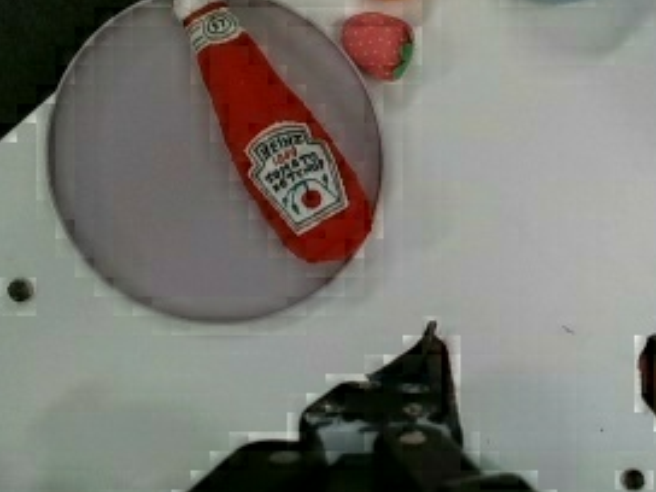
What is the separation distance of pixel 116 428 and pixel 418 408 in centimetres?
52.7

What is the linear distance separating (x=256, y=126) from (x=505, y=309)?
0.785ft

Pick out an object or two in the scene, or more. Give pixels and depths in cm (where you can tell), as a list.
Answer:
- strawberry [377,44]
- grey plate [124,191]
- ketchup bottle [278,155]: 52.9 cm

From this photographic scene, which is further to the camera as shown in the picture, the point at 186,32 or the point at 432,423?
the point at 186,32

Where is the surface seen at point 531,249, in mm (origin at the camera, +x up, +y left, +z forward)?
(-3, -162, 580)

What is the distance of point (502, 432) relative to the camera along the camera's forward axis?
58.2 cm

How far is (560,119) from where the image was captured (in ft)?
1.896

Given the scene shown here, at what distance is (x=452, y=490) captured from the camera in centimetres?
8.5

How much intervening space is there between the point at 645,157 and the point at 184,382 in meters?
0.406

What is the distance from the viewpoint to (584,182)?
0.577 metres

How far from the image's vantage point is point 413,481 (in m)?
0.094

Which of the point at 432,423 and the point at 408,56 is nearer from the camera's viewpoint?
the point at 432,423

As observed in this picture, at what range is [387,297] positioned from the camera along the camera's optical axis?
58.9 cm

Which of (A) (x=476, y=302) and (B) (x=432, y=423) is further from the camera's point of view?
(A) (x=476, y=302)

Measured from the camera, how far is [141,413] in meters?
0.604

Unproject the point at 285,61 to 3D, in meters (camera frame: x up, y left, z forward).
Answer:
(0.141, 0.032, 0.572)

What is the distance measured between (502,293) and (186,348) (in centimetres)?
25.3

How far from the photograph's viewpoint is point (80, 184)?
0.579 m
